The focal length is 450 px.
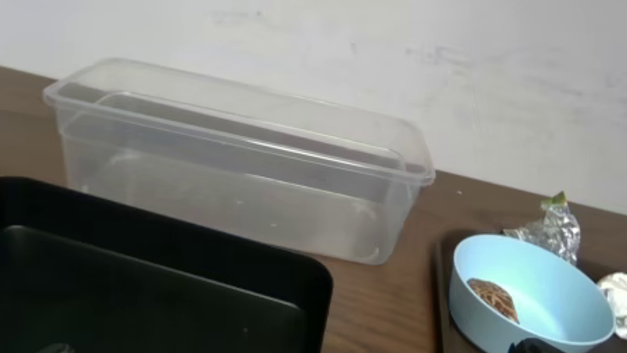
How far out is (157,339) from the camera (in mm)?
279

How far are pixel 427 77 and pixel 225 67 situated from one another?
0.847ft

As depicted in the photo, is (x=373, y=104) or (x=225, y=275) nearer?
(x=225, y=275)

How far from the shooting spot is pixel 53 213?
13.20 inches

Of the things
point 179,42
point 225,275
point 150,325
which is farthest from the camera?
point 179,42

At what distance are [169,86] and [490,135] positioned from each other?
1.309 ft

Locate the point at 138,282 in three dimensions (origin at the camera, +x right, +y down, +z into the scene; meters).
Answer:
(-0.128, 0.077, 0.318)

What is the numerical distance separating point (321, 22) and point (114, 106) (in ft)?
0.852

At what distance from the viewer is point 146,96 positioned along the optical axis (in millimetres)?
468

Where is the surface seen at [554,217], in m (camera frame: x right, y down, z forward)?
(0.220, 0.038, 0.419)

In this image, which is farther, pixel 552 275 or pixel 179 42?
pixel 179 42

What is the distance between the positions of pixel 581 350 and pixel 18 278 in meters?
0.393

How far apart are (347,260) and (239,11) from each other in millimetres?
345

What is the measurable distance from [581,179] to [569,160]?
0.115ft

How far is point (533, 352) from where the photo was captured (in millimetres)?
86

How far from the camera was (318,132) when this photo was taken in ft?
1.546

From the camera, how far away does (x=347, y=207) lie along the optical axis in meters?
0.367

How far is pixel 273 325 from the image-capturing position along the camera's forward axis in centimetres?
30.8

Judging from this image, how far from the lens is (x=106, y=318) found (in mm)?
284

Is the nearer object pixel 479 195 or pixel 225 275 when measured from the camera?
pixel 225 275

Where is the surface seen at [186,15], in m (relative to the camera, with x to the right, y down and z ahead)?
(-0.160, -0.201, 0.572)

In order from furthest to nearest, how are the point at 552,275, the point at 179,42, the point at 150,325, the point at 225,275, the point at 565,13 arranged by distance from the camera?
the point at 179,42 → the point at 565,13 → the point at 552,275 → the point at 225,275 → the point at 150,325

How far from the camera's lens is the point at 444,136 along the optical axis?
0.601m
